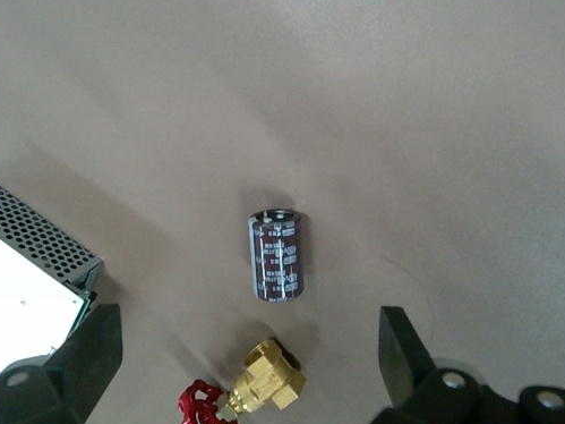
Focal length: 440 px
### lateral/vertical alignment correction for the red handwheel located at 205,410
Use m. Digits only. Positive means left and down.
(0.035, 0.103)

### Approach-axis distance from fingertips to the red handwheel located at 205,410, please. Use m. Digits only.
0.102

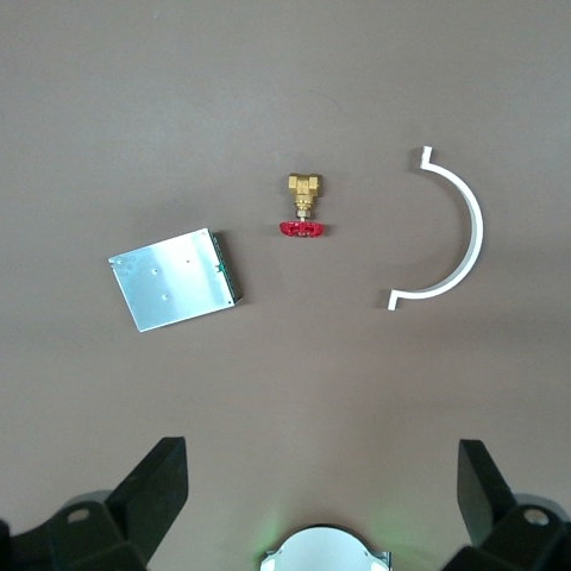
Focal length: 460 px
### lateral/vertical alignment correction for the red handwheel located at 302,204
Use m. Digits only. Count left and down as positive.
(0.047, -0.130)

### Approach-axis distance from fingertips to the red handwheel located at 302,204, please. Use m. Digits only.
0.389

